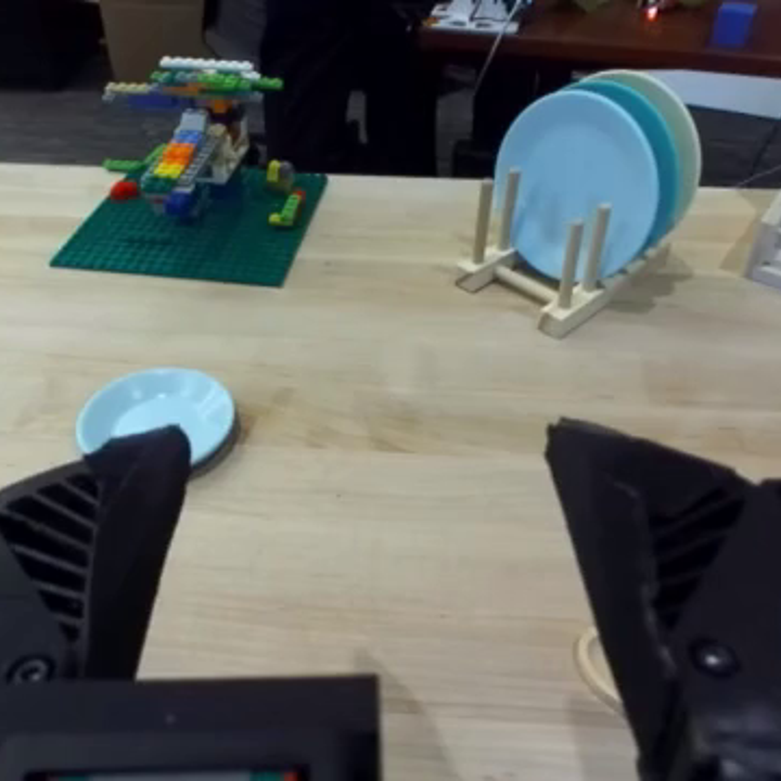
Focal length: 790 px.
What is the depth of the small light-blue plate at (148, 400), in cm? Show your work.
Physical span ~ 8.1 cm
Edge pixels: (85, 404), (236, 422)
Apparent span = sqrt((236 - 85)**2 + (422 - 404)**2) = 152 px
Distance from the camera = focal length * physical span / apparent span = 790 * 8.1 / 152 = 42.1 cm
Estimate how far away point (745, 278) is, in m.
0.527
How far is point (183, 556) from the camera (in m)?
0.352
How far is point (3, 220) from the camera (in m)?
0.581
